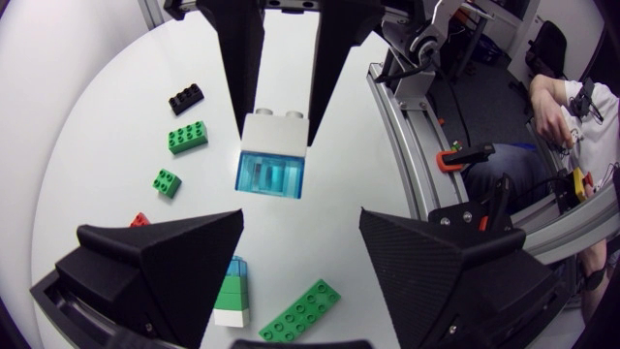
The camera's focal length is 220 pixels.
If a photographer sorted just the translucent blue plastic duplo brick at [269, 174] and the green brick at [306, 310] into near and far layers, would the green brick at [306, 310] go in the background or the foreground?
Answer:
The background
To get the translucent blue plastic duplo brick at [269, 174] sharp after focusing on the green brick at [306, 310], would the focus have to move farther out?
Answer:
No
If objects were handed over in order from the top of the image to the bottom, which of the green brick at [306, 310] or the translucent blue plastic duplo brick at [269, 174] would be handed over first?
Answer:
The translucent blue plastic duplo brick
